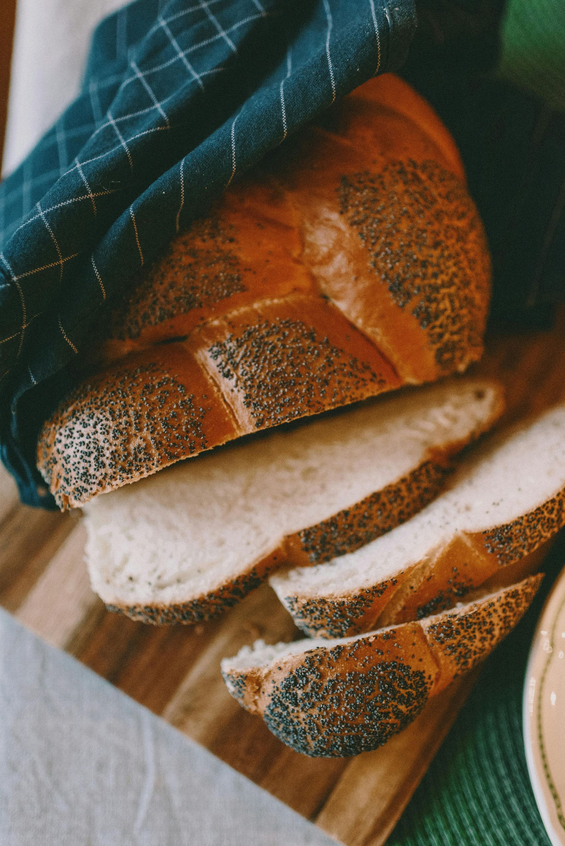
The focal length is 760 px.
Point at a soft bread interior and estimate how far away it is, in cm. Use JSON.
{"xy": [264, 494], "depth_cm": 23.8}
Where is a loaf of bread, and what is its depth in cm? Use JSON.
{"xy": [287, 298], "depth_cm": 21.4}
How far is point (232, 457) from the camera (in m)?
0.245
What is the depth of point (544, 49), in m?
0.243
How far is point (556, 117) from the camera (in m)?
0.251
